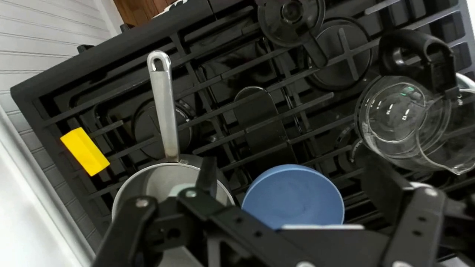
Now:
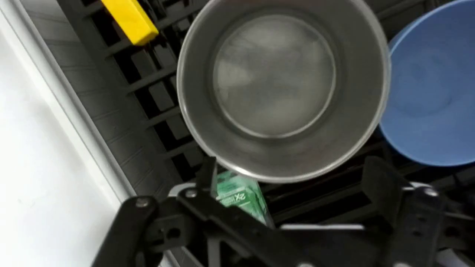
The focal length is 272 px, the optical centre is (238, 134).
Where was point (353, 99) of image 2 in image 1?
hidden
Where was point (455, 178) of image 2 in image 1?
hidden
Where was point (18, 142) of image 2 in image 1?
[11, 241]
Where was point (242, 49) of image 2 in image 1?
[164, 178]
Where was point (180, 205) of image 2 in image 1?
on the gripper
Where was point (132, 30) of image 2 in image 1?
[90, 169]
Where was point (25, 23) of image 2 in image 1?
[18, 145]
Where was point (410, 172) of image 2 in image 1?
hidden
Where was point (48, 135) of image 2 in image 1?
[32, 228]
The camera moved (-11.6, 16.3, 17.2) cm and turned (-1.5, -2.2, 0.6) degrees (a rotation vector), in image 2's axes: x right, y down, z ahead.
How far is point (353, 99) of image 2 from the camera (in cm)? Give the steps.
Same point in image 1: hidden, so can't triangulate
Depth by eye ≈ 27.6 cm
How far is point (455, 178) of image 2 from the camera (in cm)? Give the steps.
Same point in image 1: hidden, so can't triangulate
Depth by eye ≈ 35.4 cm
